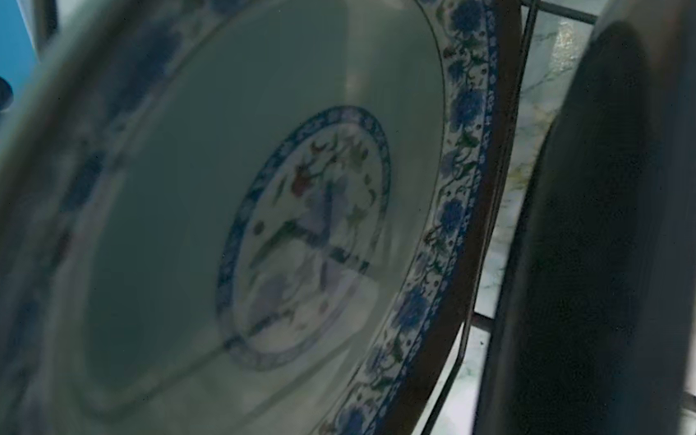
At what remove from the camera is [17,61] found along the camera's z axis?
13.12 inches

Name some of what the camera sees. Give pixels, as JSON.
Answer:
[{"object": "glossy blue-patterned plate", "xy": [262, 222]}, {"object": "black plate", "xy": [595, 292]}]

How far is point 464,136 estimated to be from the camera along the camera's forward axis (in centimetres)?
14.1

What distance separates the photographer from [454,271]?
16.1 centimetres

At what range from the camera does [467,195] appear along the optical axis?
5.97 inches
